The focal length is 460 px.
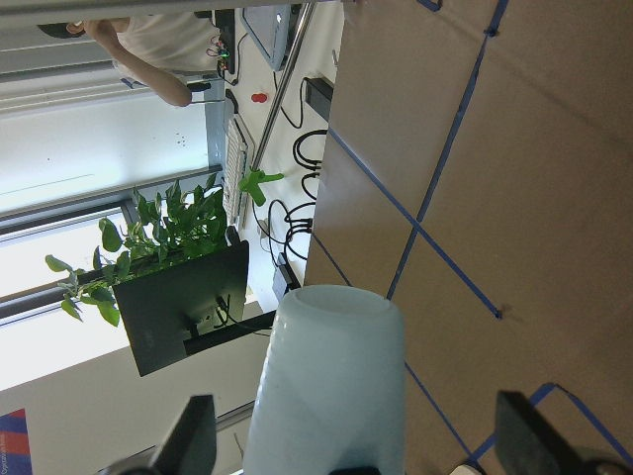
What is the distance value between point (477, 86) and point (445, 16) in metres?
0.080

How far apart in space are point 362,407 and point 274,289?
1.225m

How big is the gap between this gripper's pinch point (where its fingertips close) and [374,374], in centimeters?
2.8

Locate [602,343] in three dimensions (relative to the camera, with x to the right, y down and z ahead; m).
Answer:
(0.258, 0.096, 0.416)

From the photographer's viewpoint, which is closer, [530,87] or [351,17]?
[530,87]

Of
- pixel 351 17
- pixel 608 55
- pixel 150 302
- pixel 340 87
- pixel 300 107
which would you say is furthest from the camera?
pixel 150 302

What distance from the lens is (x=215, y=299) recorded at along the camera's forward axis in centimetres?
119.8

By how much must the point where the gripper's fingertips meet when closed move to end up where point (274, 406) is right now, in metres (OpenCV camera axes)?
(-0.030, 0.013, 0.032)

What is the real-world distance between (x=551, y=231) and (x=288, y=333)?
332mm

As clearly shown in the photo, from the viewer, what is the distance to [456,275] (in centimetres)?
56.6

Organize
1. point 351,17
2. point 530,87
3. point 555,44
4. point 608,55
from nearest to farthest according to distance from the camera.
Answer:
point 608,55 → point 555,44 → point 530,87 → point 351,17

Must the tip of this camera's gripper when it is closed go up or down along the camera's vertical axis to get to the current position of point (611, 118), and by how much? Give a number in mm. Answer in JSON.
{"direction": "up", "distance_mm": 150}

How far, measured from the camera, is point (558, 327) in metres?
0.453

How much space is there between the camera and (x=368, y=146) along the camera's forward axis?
2.147 feet

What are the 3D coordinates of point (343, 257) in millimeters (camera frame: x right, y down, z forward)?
(45, 36, 823)

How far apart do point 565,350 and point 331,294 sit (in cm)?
35.0

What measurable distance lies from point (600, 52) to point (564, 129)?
0.065 metres

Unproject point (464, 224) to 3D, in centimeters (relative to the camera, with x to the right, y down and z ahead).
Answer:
(16.7, -1.5, 52.8)

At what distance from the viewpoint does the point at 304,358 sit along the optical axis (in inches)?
7.36

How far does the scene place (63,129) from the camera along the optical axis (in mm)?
3391

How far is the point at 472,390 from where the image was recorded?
60.4 centimetres

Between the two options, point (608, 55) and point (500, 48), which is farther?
point (500, 48)

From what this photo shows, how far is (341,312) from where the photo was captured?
194 millimetres

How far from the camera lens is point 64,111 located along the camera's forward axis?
130.64 inches

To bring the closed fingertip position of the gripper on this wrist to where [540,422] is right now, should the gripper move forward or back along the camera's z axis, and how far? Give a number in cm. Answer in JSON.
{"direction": "back", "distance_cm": 3.7}

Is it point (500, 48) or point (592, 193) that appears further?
point (500, 48)

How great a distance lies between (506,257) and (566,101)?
0.171 metres
